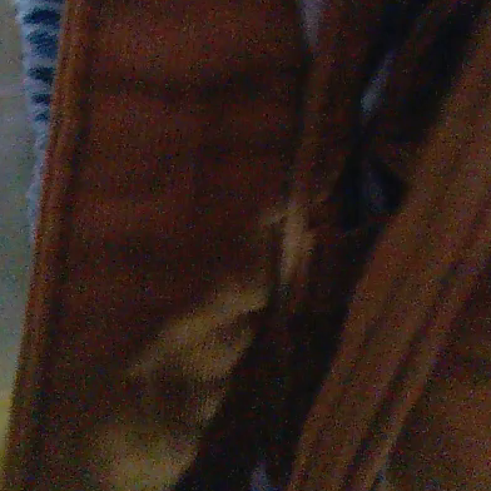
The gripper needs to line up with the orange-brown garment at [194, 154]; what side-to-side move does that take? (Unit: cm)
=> Should be 1.2 centimetres to the left.
